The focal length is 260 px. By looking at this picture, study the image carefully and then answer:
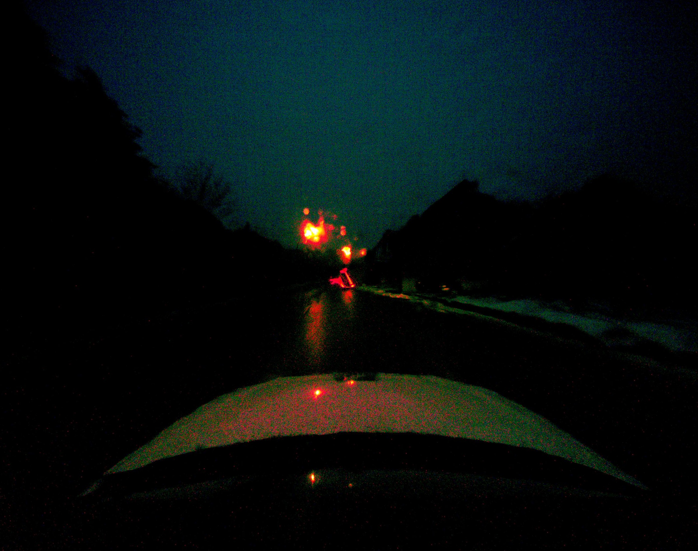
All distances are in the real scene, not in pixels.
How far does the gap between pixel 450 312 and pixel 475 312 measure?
41.0 inches

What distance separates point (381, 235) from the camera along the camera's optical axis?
35.6 meters

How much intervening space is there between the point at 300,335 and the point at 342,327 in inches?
53.3

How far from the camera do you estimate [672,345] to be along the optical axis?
16.4 feet

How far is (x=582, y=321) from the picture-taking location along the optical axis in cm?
712

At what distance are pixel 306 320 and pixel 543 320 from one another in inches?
295

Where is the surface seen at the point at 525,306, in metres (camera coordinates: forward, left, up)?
(10.21, -6.71, -1.25)

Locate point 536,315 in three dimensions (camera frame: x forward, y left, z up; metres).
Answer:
(8.51, -5.95, -1.35)

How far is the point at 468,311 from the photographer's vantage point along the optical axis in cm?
1044

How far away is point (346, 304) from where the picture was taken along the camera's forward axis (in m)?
13.8

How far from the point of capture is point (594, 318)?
741cm

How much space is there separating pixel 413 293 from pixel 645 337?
48.7 ft

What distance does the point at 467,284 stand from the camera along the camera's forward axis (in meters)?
17.1

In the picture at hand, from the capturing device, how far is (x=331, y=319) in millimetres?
9282

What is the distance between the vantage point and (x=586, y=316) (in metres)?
7.77

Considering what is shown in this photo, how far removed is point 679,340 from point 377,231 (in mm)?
31949

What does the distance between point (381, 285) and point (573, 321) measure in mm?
23380

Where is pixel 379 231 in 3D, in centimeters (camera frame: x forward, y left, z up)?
(3620, -354, 577)
